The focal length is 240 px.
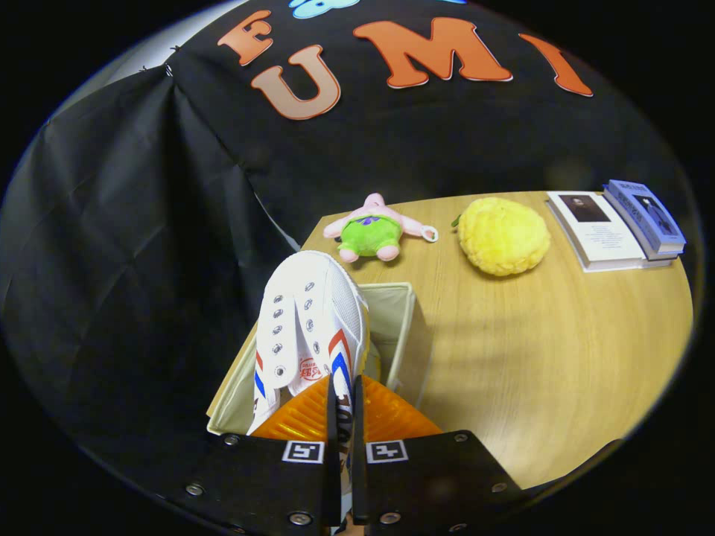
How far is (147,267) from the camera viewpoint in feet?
1.894

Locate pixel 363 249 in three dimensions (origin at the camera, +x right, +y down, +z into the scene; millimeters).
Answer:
(12, -47, 522)

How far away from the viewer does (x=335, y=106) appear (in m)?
0.619

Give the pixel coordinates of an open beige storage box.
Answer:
[401,320]

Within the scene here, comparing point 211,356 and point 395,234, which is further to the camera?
point 211,356

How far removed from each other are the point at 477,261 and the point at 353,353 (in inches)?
13.49

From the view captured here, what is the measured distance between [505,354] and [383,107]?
2.521 feet

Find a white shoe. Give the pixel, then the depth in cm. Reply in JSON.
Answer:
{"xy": [309, 327], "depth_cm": 14.7}

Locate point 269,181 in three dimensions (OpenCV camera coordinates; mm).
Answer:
(-373, -435, 949)

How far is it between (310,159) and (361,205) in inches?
11.14

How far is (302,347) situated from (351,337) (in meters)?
0.033

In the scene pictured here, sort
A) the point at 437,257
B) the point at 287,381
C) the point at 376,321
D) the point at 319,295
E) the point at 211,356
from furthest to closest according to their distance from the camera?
the point at 211,356 > the point at 437,257 > the point at 376,321 > the point at 319,295 > the point at 287,381

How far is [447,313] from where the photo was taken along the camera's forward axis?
15.62 inches

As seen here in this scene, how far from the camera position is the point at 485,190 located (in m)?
0.684

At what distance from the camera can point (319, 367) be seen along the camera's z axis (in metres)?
0.134

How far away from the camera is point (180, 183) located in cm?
68.2

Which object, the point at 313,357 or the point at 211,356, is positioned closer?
the point at 313,357

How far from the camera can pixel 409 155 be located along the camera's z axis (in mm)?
689

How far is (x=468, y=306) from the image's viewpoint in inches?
15.35
